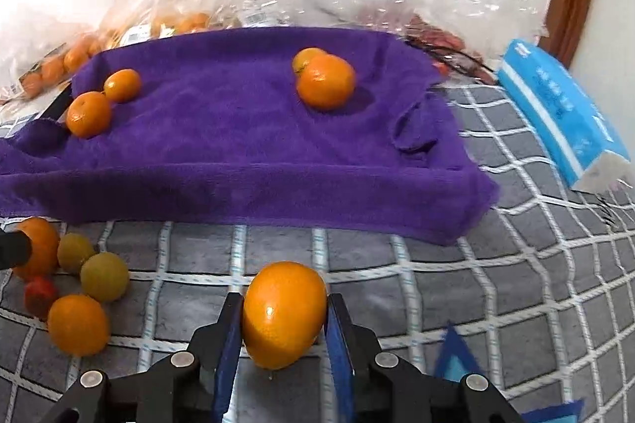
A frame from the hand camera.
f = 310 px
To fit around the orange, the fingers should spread 0.030 metres.
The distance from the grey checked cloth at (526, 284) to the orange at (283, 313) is 0.136 metres.
